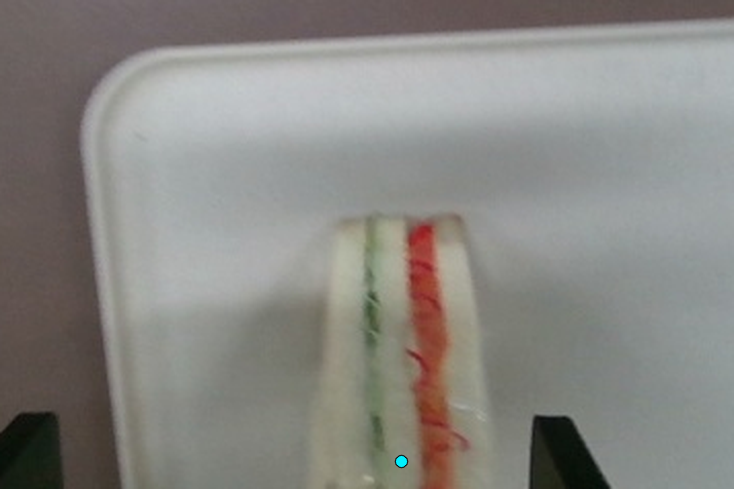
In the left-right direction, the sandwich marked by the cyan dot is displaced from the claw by 2.5 centimetres to the right.
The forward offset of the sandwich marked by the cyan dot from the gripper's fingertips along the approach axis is 7.9 centimetres.
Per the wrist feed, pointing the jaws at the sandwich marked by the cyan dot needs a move down.
